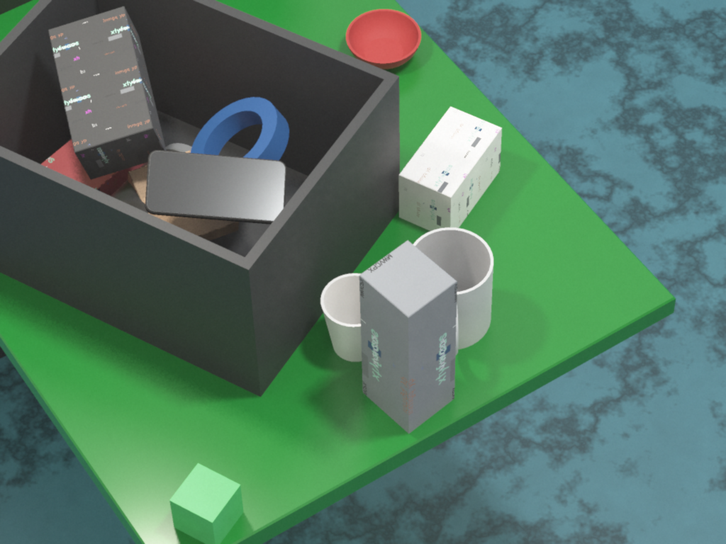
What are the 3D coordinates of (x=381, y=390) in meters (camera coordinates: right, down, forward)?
(0.019, 0.125, 2.320)

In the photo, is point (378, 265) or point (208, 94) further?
point (208, 94)

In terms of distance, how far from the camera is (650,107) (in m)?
3.469

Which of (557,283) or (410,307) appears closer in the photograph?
(410,307)

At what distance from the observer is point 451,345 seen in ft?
7.454

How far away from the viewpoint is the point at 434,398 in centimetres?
232.0

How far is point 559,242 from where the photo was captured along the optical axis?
8.148ft

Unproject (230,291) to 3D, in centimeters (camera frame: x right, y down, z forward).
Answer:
(-13.4, 2.0, 223.6)

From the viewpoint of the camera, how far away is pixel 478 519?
300.9 cm

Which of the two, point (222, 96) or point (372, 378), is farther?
point (222, 96)

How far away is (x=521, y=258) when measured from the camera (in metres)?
2.471

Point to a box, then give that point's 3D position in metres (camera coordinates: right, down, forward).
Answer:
(106, 93), at (-0.273, -0.190, 2.353)

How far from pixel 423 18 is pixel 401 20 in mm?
935

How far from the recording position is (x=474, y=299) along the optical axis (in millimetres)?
2336

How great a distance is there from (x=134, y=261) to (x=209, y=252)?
126 millimetres

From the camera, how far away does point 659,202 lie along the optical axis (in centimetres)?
334.9

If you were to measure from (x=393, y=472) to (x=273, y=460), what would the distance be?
30.10 inches

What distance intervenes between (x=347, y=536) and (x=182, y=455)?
720mm
